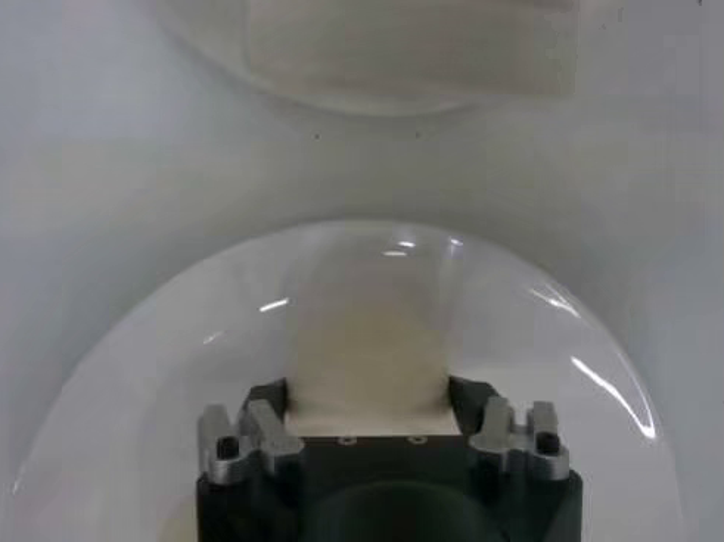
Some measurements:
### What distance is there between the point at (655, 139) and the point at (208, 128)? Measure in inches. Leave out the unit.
9.2

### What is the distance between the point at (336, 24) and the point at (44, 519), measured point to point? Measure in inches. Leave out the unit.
10.2

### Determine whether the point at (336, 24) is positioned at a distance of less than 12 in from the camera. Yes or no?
Yes.

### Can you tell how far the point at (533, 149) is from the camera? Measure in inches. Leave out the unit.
10.1

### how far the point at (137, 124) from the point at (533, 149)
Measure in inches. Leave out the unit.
7.8

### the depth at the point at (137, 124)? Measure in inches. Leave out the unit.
9.1

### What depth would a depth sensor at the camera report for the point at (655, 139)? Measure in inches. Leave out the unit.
10.5

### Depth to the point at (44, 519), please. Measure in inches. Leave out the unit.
7.9

